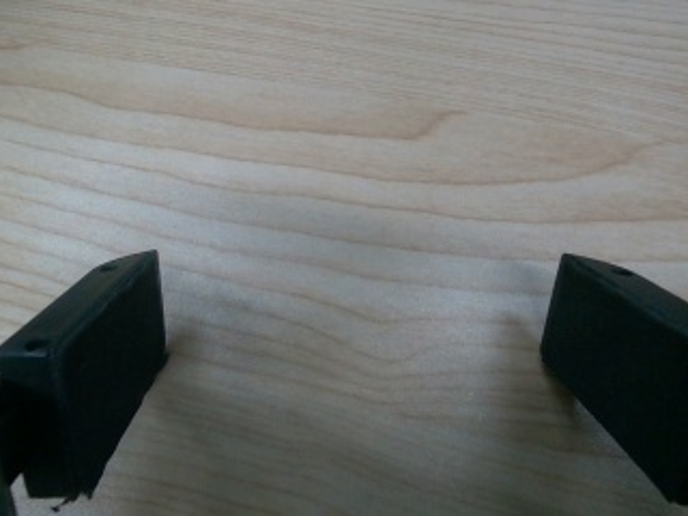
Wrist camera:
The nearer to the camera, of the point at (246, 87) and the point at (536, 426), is the point at (536, 426).
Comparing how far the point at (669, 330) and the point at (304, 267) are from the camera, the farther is the point at (304, 267).
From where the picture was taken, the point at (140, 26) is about 14.6cm away.
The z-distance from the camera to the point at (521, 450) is 9.4cm.
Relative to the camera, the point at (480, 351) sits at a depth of 10.3cm.
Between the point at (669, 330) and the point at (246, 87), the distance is 11.7cm.
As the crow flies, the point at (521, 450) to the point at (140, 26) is 15.9cm.
